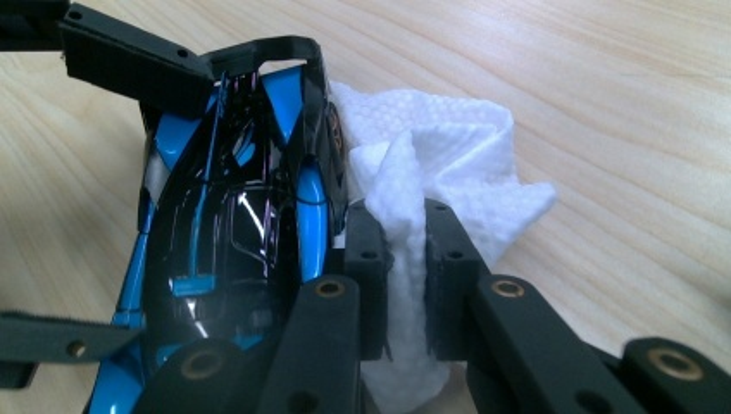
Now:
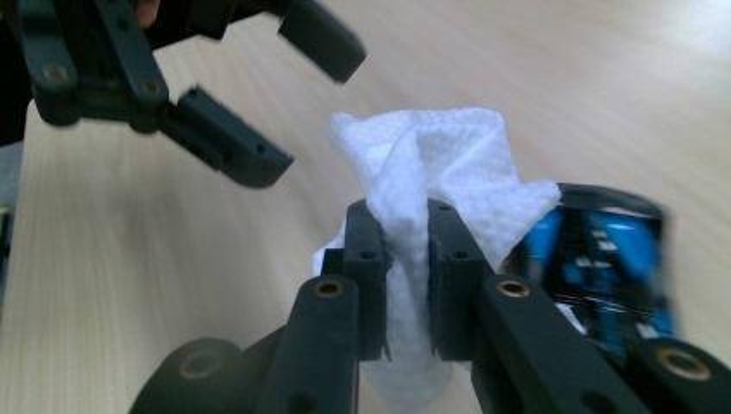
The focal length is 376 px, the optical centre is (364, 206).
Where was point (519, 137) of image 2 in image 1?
[233, 21]
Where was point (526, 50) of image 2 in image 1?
out of view
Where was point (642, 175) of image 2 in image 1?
[366, 24]
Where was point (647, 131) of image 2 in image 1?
out of view
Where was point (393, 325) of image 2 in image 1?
moved
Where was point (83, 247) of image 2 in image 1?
out of view
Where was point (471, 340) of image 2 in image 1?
on the gripper
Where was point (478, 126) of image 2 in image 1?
moved
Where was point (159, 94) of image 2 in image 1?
moved
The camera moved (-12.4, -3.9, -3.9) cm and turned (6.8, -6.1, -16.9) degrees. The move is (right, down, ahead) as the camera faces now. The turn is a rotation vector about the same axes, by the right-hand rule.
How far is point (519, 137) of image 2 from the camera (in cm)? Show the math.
Same point in image 1: (233, 21)
Lens distortion: small
With the camera's turn undone = (233, 21) rotated by (-6.8, 6.1, 16.9) degrees = (330, 55)
Parallax in x = 330 - 519 = -189 px
Pixels from centre = 330 - 364 = -34 px
Depth = (focal length × move right - pixels from centre × move ahead) / parallax = (376 × (-12.4) - (-34) × (-3.9)) / (-189) = (-4662.4 - 132.6) / (-189) = -4795 / (-189) = 25.4 cm
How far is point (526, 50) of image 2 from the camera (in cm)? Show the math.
Same point in image 1: out of view, so can't triangulate
Depth by eye ≈ 31.2 cm
